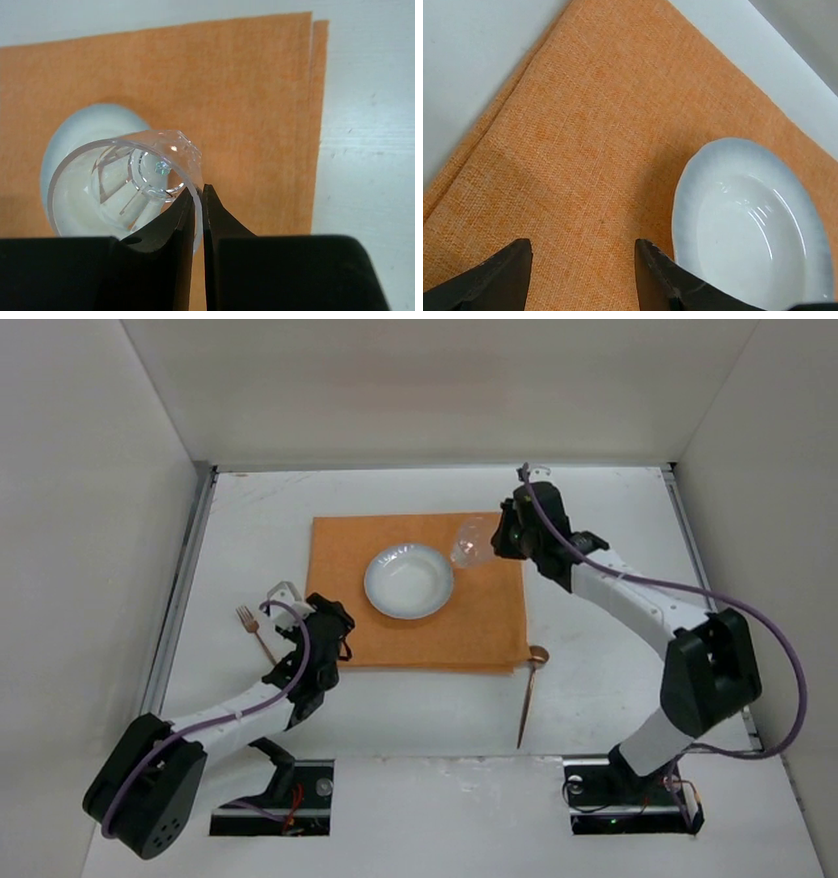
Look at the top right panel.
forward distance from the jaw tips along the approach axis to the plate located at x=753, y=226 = 3.8 inches
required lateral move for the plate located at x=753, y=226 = right
